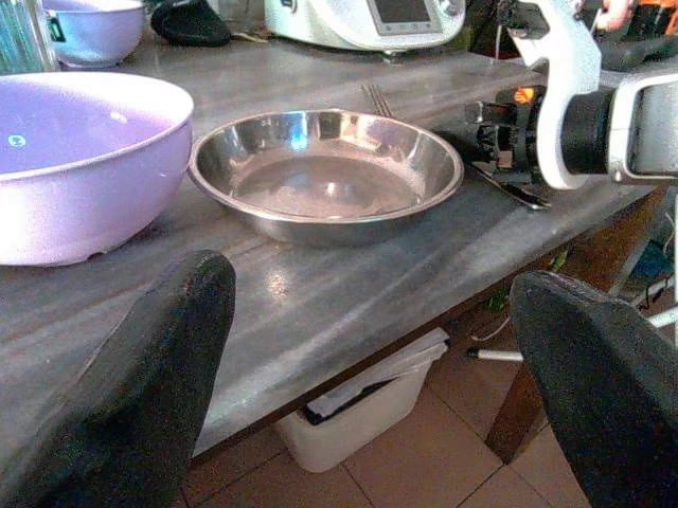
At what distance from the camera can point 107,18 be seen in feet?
1.486

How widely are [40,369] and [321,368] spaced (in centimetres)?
10.1

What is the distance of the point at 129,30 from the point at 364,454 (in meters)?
0.815

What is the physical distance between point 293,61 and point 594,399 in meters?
0.557

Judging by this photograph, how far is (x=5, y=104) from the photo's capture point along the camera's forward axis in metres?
0.222

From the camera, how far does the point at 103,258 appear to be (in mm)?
204

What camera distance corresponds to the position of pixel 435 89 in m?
0.473

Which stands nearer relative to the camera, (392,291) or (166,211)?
(392,291)

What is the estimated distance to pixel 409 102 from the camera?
1.420 feet

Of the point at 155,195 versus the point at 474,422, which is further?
the point at 474,422

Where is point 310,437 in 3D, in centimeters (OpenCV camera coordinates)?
(-5.4, 31.0, 72.3)

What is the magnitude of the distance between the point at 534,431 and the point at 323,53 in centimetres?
77.1

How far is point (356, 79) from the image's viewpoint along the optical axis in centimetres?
49.2

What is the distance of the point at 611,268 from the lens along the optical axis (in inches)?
21.77

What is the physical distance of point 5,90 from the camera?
0.731 feet

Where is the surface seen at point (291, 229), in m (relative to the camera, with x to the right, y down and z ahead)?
(-0.024, -0.012, 0.207)

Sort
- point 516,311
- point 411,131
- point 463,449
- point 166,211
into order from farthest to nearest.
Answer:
point 463,449 > point 411,131 > point 166,211 > point 516,311

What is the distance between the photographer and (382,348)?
0.609 ft

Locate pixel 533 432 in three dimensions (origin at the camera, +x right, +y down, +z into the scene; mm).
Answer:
(366, 344, 824)

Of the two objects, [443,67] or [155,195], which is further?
[443,67]

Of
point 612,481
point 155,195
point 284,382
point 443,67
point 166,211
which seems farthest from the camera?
point 443,67

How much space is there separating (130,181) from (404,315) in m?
0.127

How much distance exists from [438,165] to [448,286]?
92 millimetres
